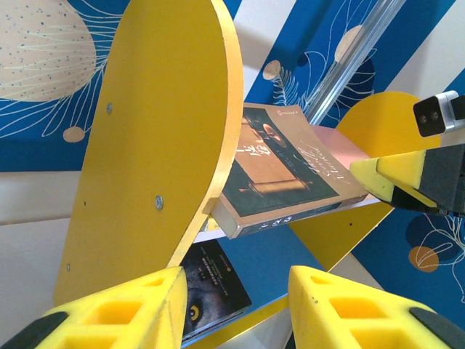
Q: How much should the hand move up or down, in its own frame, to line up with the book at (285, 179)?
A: down by 0.04 m
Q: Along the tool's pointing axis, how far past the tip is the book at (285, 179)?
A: 0.15 m
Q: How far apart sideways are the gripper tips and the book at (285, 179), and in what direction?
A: right by 0.04 m
